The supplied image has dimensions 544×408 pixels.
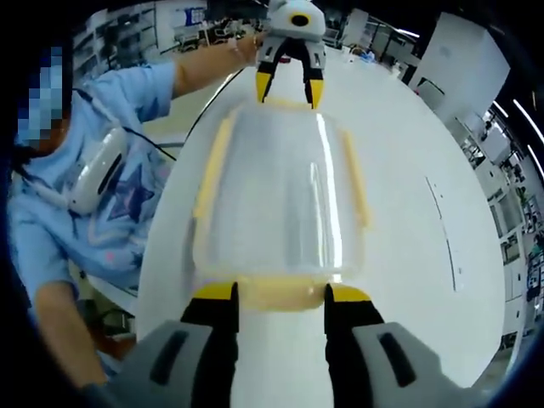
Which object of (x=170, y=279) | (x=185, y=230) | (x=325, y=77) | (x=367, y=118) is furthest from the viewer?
(x=325, y=77)

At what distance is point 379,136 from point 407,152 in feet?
0.318

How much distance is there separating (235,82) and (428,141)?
71.3 cm

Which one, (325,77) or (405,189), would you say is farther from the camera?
(325,77)

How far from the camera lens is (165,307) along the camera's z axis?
6.43 inches

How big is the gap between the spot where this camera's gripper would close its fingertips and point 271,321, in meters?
0.097

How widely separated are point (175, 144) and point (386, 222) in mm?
625

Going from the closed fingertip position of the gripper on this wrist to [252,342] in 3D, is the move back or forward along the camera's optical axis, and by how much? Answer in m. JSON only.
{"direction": "forward", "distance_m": 0.035}

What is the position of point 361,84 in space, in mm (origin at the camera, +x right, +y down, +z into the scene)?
(359, -548, 608)

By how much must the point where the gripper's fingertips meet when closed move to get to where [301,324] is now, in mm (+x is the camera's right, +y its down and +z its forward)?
(12, 86, 53)

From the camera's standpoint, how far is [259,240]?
196 millimetres

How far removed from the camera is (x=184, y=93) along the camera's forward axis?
30.9cm

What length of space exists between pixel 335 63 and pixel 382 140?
2.483 ft

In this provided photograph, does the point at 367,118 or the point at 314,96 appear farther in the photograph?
the point at 367,118

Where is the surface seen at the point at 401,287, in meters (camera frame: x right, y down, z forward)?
(0.188, 0.127, 0.213)

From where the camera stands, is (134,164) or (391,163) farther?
(391,163)

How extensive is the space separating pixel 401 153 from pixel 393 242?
270 mm

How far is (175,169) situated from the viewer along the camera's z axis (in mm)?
263

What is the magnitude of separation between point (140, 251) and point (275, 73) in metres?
0.672

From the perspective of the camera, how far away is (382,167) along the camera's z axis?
0.333 metres

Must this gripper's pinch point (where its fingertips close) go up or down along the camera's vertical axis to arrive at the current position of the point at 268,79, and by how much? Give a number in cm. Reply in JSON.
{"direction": "up", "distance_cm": 22.4}

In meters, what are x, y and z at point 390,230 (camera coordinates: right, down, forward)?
(0.183, 0.041, 0.260)

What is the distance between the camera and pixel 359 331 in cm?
5.6

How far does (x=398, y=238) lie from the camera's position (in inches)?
10.02

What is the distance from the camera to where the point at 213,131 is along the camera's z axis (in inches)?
12.52

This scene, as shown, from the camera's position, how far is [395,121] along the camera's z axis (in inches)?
18.73

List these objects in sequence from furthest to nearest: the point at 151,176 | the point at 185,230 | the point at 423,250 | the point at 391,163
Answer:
the point at 391,163, the point at 151,176, the point at 423,250, the point at 185,230
